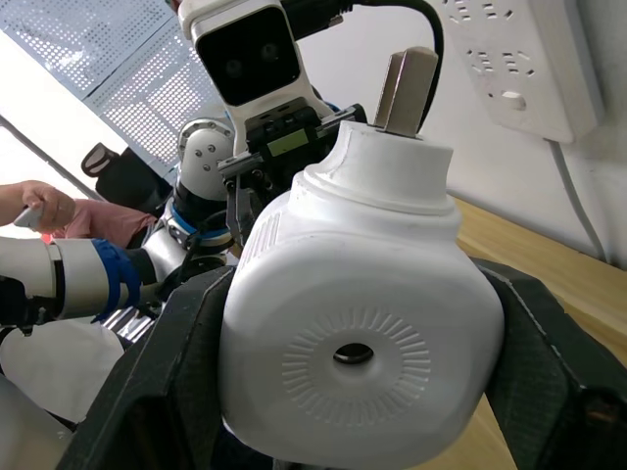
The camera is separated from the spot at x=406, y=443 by 8.3 centimetres.
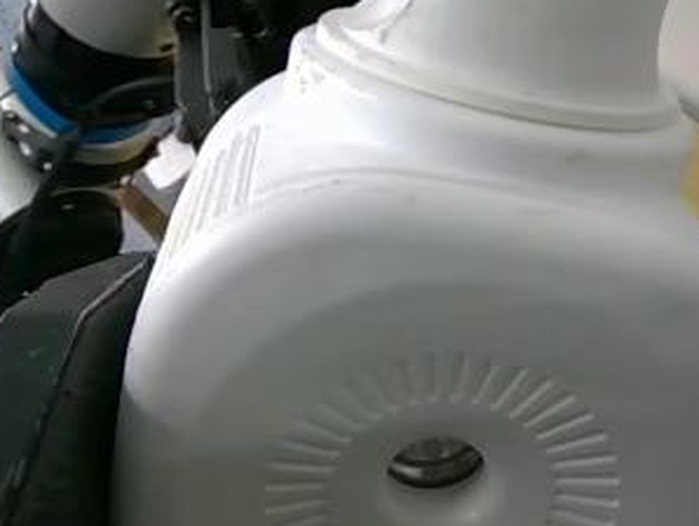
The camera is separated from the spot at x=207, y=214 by 7.6 centimetres.
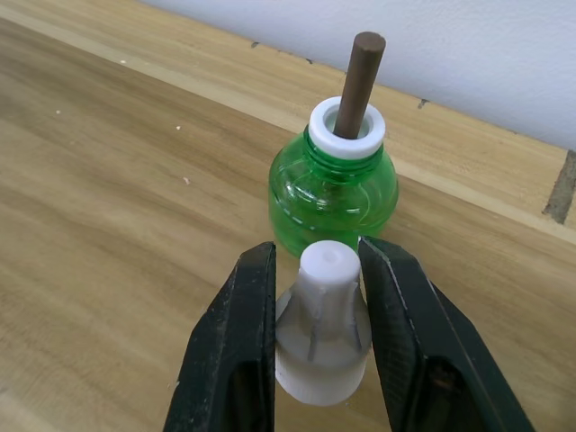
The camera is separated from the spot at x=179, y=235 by 15.0 centimetres.
